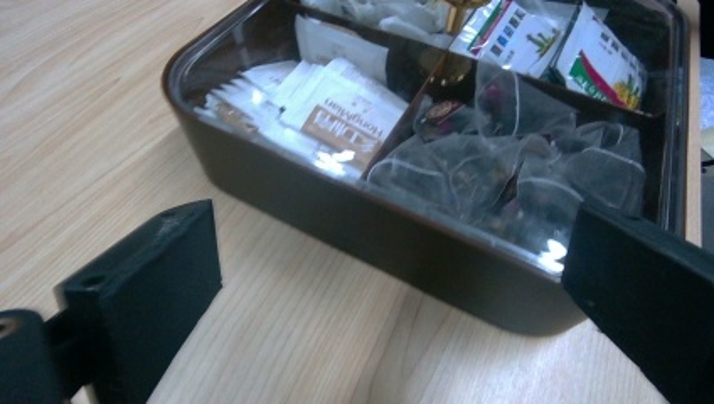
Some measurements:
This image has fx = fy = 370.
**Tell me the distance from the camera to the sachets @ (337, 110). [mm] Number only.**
214

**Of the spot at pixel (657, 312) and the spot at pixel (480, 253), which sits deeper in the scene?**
spot at pixel (480, 253)

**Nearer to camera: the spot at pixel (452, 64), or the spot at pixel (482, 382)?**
spot at pixel (482, 382)

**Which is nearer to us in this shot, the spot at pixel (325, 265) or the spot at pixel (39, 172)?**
spot at pixel (325, 265)

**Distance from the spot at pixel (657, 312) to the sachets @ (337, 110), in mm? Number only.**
178

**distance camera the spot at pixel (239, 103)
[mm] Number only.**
226

